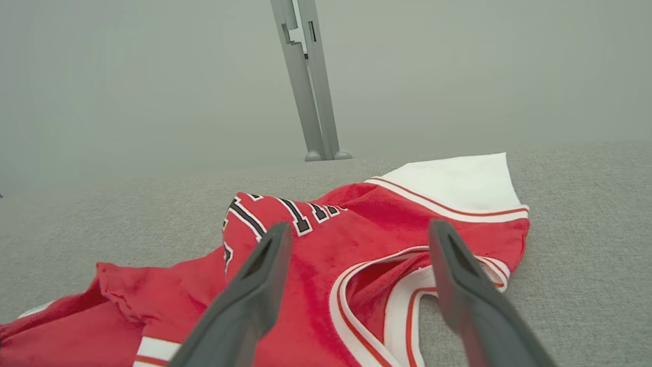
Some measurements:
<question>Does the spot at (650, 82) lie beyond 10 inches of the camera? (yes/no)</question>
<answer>yes</answer>
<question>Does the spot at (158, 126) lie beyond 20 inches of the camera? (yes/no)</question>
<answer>yes</answer>
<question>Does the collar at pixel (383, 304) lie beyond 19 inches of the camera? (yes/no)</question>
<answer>no</answer>
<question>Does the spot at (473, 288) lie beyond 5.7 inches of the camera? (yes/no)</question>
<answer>no</answer>
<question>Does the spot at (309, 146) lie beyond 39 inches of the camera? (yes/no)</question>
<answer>no</answer>
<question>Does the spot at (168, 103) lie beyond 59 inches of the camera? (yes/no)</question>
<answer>no</answer>
